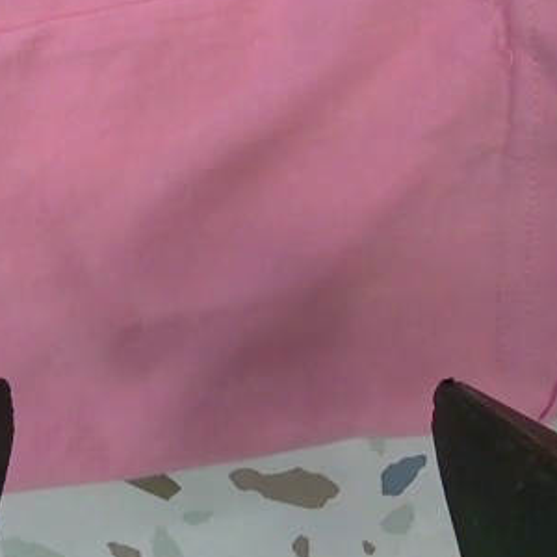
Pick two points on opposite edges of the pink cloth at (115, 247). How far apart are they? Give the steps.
Real span: about 12.3 cm
Edges: (92, 10), (138, 474)
Span in pixels = sqrt((138 - 92)^2 + (474 - 10)^2) = 466 px
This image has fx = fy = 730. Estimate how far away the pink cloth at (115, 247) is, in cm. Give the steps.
Depth = focal length * real span / span in pixels = 730 * 12.3 / 466 = 19.3 cm
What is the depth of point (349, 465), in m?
0.210
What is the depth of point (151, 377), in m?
0.201
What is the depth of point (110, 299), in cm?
19.5
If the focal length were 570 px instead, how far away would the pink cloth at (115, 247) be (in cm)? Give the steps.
Depth = focal length * real span / span in pixels = 570 * 12.3 / 466 = 15.0 cm
